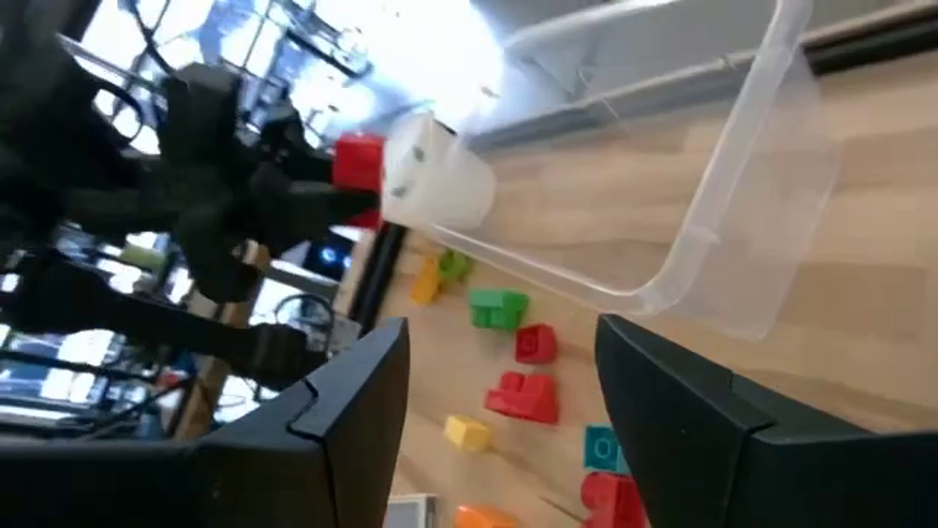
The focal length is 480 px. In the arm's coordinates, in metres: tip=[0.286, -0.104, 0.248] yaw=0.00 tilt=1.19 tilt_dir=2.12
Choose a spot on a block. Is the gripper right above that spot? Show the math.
Block: pixel (466, 431)
Spot straight below the gripper: (889, 462)
Offset right in the picture ≈ -0.304 m
Offset up in the picture ≈ 0.062 m
Picture right, in the arm's axes = (cos(yaw), sin(yaw)) = (cos(0.00), sin(0.00)) = (1.000, 0.000)
Picture up, in the arm's axes = (-sin(yaw), cos(yaw)) = (0.000, 1.000)
Move = offset right × picture right + offset up × picture up = -0.304 × (1.000, 0.000) + 0.062 × (0.000, 1.000) = (-0.304, 0.062) m
New position = tip + move = (0.286, -0.104) + (-0.304, 0.062) = (-0.018, -0.042) m
Distance to move = √((-0.304)² + 0.062²) = 0.310 m
Lined up (within 0.02 m)? 0.310 ≥ 0.02, so no
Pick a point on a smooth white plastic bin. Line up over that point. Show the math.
Smooth white plastic bin: pixel (630, 181)
Spot straight below the gripper: (889, 462)
Offset right in the picture ≈ -0.100 m
Offset up in the picture ≈ 0.256 m
Picture right, in the arm's axes = (cos(yaw), sin(yaw)) = (cos(0.00), sin(0.00)) = (1.000, 0.000)
Picture up, in the arm's axes = (-sin(yaw), cos(yaw)) = (0.000, 1.000)
Move = offset right × picture right + offset up × picture up = -0.100 × (1.000, 0.000) + 0.256 × (0.000, 1.000) = (-0.100, 0.256) m
New position = tip + move = (0.286, -0.104) + (-0.100, 0.256) = (0.186, 0.152) m
Distance to move = √((-0.100)² + 0.256²) = 0.275 m
Lined up already (within 0.02 m)? 0.275 ≥ 0.02, so no
